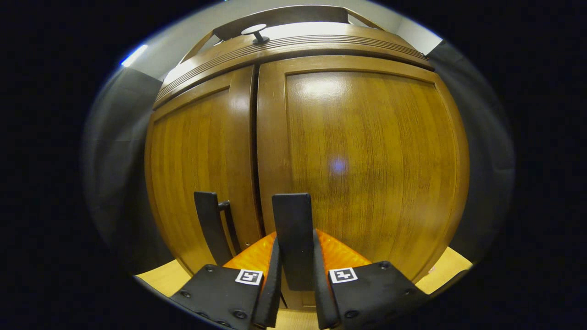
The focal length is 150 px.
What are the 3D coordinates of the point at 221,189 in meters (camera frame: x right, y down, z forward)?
(-0.089, 0.028, 0.163)

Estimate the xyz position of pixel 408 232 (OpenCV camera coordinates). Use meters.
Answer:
(0.143, 0.090, 0.126)

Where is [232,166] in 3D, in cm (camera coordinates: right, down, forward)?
(-6.9, -0.3, 15.4)

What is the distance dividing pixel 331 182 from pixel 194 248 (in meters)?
0.269

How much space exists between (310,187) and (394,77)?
19.3 cm

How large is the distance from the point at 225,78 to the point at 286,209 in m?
0.213

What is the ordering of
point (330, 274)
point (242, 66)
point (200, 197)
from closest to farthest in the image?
point (330, 274) → point (200, 197) → point (242, 66)

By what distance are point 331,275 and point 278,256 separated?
0.048 m

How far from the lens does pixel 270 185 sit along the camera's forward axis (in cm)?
14.8

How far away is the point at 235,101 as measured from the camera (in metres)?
0.154

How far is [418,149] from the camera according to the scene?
12.2 cm

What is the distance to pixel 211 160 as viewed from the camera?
16.5 centimetres

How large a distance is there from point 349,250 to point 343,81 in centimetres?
19.0

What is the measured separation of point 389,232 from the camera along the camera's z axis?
0.131 m

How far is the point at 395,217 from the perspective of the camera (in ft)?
0.424

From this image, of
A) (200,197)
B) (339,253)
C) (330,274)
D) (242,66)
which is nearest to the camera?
(330,274)

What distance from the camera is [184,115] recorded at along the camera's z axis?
0.175 meters

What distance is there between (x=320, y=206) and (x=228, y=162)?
11.5cm

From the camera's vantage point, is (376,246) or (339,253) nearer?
(339,253)

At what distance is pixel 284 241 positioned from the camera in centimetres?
11.1

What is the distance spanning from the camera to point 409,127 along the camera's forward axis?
0.123 metres

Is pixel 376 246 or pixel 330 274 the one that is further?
pixel 376 246
